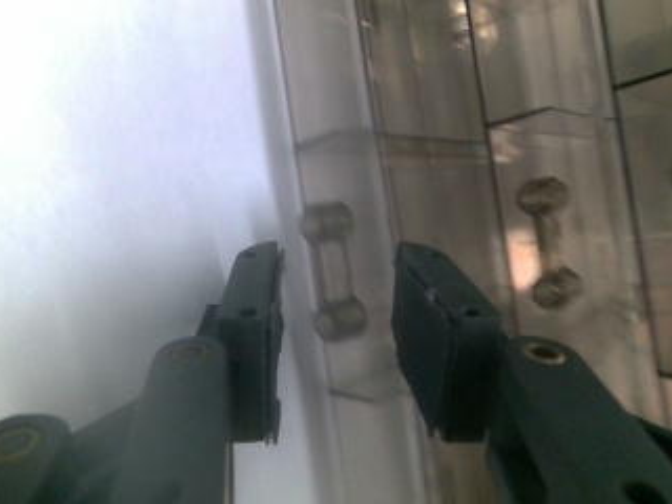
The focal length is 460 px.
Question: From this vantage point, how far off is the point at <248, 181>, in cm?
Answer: 12.4 cm

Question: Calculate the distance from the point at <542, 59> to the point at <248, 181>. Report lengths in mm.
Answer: 85 mm

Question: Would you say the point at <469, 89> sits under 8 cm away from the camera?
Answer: no

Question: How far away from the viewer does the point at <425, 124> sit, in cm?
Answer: 15.2 cm

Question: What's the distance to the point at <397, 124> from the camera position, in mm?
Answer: 159 mm

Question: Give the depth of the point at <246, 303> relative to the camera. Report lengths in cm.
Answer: 7.1 cm

